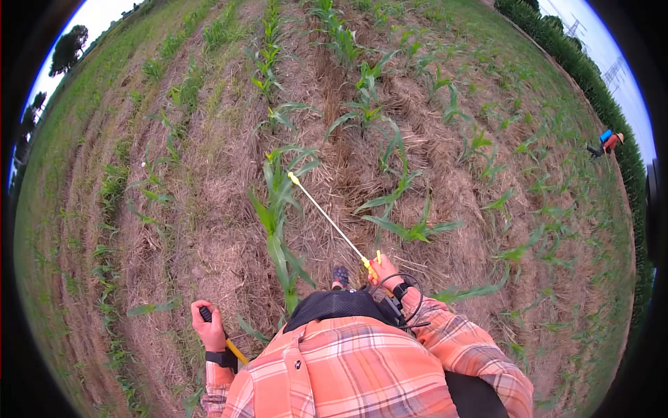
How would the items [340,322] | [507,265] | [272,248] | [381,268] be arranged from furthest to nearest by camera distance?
[507,265]
[272,248]
[381,268]
[340,322]

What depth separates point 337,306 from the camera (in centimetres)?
37.5

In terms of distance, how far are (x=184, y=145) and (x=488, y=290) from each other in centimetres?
228.4

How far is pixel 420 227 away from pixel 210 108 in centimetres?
168.0

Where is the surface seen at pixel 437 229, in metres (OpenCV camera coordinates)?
(0.538, 0.081, 1.033)

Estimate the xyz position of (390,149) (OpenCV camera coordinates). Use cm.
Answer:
(35.0, -40.9, 128.3)

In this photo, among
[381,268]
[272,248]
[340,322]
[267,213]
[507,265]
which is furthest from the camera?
[507,265]

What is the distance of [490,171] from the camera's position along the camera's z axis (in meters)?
1.461

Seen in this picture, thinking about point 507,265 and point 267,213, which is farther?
point 507,265

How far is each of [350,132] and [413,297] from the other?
124.8 centimetres

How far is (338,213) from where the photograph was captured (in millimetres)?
1341

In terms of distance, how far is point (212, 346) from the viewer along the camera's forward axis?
1.057ft

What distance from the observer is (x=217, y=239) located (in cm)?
111.6

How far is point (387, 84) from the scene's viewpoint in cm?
161.5

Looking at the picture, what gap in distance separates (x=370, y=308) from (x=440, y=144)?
1.538 m

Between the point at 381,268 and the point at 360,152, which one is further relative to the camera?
the point at 360,152

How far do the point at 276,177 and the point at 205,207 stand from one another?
0.488 metres

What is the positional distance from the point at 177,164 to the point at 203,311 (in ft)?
4.571

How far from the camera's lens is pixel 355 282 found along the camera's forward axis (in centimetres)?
121.6

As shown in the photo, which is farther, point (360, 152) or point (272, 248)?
point (360, 152)

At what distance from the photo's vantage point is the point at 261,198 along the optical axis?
1232 millimetres

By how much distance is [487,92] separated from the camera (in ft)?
6.285

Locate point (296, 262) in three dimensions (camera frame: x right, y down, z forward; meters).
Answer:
(-0.174, 0.217, 0.941)
